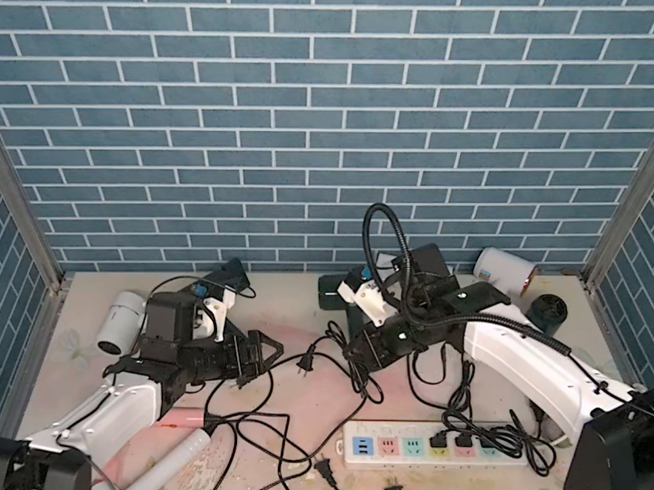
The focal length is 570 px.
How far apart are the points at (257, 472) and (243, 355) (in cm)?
25.0
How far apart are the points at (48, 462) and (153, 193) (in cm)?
72.8
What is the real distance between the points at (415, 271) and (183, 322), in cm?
30.8
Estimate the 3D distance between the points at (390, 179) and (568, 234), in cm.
41.6
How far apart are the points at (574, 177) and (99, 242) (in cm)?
96.7
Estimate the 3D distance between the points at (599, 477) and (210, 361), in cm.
49.5
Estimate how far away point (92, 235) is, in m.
1.196
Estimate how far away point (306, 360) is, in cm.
95.6
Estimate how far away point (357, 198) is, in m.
1.114
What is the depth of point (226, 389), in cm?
104.7
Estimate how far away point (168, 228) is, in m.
1.180
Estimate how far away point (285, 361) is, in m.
1.076
